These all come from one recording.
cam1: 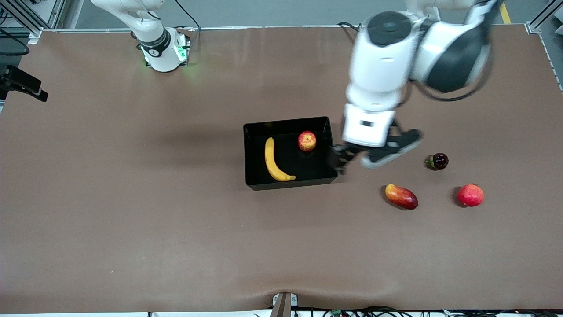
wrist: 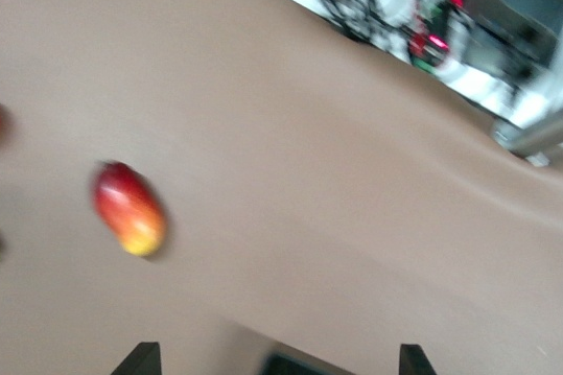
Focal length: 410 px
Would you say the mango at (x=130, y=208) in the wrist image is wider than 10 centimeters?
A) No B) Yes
A)
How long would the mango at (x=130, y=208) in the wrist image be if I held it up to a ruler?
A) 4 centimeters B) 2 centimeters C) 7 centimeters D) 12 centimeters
D)
